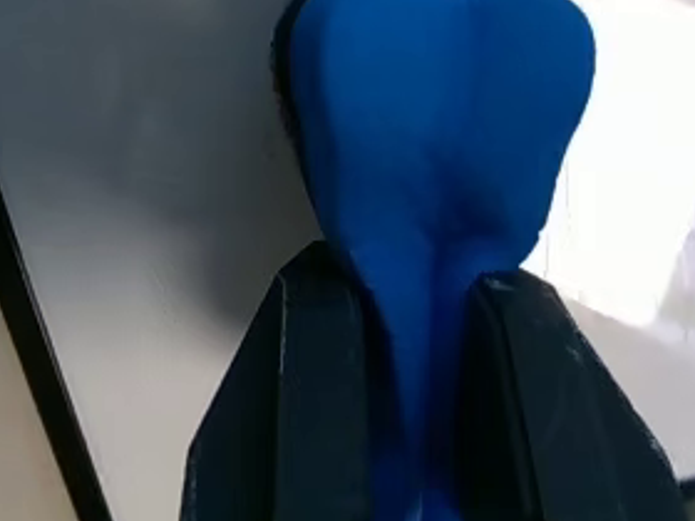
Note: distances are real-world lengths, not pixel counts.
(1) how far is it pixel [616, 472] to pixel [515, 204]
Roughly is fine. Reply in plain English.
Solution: About 4 cm.
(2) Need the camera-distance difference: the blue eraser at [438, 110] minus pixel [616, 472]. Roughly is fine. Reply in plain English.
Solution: Estimated 2 cm.
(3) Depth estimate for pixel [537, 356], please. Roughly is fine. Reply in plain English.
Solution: Its depth is about 10 cm.
